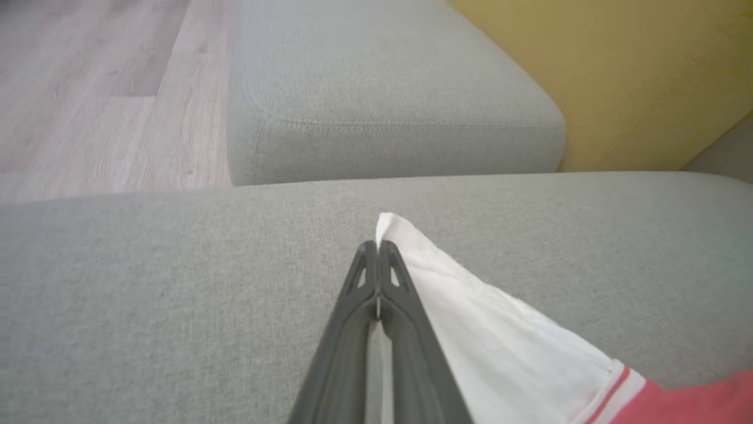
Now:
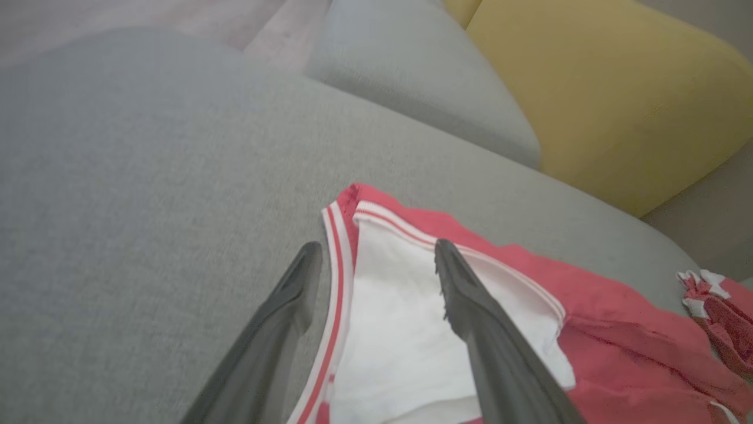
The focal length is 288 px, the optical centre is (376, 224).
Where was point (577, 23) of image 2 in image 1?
out of view
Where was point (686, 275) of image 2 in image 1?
out of view
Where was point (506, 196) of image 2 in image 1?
[612, 320]
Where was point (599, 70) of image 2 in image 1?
out of view
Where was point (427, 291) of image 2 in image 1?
out of view
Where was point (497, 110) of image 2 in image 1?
[498, 89]
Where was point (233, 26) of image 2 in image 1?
[136, 65]
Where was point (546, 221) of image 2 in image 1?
[680, 337]
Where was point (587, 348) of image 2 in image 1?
out of view
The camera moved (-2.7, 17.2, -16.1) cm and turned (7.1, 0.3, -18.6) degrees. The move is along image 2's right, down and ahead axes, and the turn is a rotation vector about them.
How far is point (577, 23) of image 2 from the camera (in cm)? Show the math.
In image 1: out of view, so can't triangulate
Depth ≈ 74.1 cm
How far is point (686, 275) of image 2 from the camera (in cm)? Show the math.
In image 1: out of view, so can't triangulate
Depth ≈ 41.5 cm
